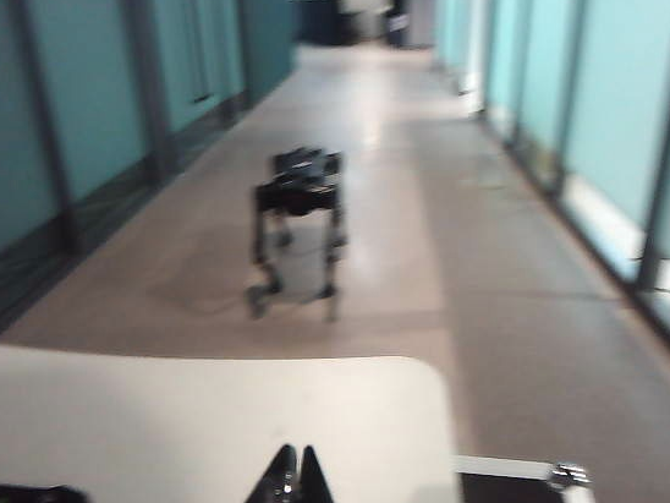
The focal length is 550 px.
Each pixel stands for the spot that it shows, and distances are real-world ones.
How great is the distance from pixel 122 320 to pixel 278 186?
2.436 ft

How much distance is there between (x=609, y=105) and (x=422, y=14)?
518.9cm

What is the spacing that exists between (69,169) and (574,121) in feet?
7.956

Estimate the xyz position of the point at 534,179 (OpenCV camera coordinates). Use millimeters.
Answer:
(1268, -458, 3493)

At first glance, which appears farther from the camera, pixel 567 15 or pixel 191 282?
pixel 567 15

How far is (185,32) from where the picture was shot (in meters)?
3.753

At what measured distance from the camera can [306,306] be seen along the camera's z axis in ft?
6.963

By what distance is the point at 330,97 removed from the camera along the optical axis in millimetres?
6079

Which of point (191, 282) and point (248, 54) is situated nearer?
point (191, 282)

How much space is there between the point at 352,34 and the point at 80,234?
5555 mm

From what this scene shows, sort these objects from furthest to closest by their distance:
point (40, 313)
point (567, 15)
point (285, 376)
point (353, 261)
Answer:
1. point (567, 15)
2. point (353, 261)
3. point (40, 313)
4. point (285, 376)

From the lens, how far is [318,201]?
6.725ft

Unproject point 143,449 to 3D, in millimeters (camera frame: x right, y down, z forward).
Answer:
(-170, 176, 507)

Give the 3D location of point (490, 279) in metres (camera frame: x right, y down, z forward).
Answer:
(0.651, 0.117, 2.311)

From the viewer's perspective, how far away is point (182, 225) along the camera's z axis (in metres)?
2.881

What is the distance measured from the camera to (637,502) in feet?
4.249

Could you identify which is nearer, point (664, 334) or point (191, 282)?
point (664, 334)

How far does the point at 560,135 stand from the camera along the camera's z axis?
2999mm

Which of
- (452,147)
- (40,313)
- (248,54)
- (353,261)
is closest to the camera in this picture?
(40,313)

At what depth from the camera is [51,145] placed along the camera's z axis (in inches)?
88.89

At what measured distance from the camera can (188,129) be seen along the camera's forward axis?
3874mm

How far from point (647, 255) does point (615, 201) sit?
0.378m

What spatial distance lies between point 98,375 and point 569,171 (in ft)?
9.395
